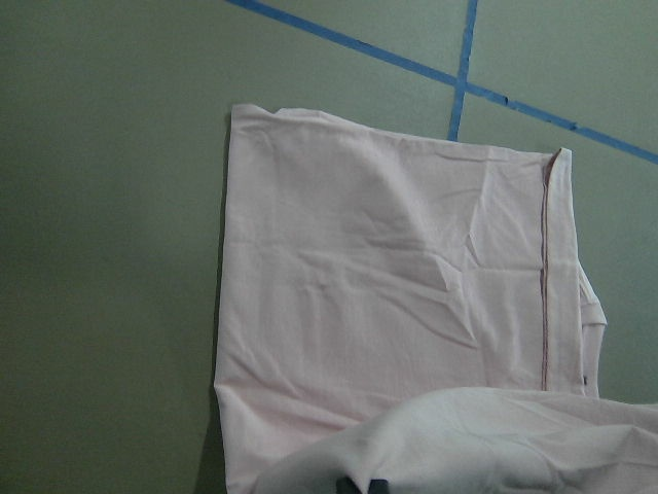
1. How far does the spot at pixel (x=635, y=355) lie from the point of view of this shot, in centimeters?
about 44.5 cm
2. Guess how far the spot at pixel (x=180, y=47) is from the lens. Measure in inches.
about 14.7 in
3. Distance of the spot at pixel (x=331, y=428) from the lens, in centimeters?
about 35.8 cm
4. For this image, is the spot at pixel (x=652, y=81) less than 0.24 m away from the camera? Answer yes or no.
no
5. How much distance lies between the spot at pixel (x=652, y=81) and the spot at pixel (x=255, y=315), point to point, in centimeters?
about 48.1 cm
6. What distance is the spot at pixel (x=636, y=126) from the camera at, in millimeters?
about 487 mm
